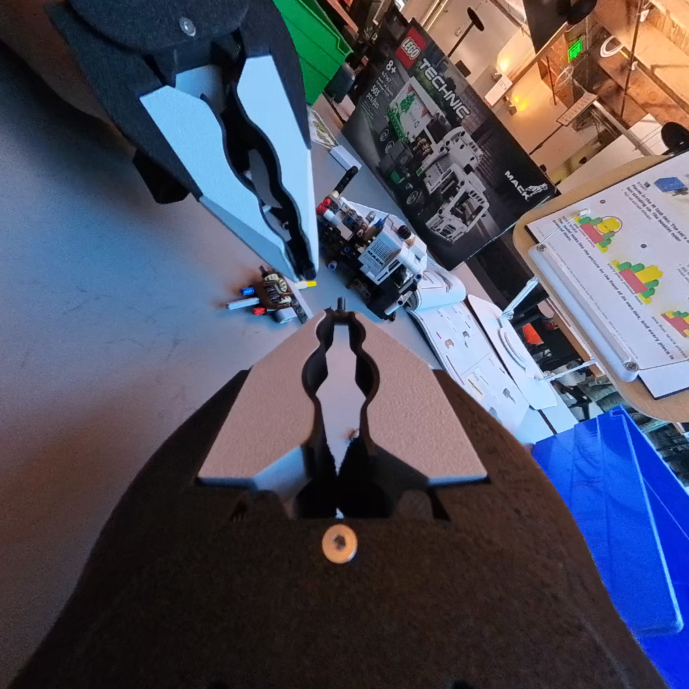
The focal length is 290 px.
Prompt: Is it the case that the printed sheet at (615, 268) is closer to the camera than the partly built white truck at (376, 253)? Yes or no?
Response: no

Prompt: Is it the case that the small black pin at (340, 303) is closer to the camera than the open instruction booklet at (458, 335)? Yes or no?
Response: yes

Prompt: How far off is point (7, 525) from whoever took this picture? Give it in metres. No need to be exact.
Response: 0.09

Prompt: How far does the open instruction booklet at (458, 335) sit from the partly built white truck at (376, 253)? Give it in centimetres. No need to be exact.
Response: 20

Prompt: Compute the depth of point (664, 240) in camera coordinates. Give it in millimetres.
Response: 385

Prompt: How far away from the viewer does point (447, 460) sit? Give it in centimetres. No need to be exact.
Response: 7

